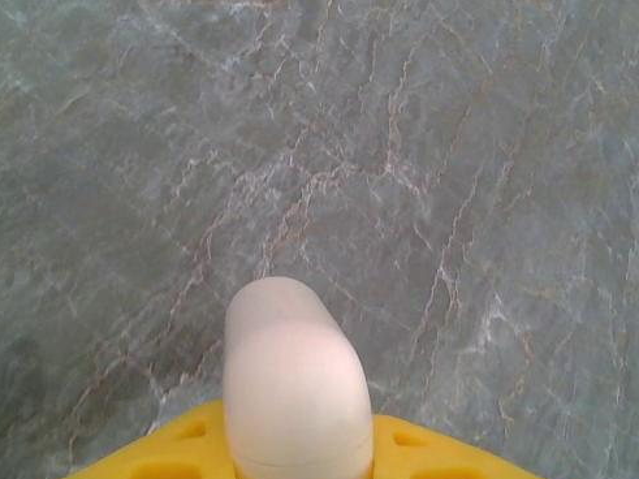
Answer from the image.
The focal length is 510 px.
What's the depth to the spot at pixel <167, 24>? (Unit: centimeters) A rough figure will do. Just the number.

16

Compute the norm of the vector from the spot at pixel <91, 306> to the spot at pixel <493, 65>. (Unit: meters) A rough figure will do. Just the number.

0.21

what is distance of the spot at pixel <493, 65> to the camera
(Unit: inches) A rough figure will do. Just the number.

10

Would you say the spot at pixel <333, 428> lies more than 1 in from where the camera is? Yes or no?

Yes

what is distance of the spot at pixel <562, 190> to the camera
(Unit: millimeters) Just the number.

259

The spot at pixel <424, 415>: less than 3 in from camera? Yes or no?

No

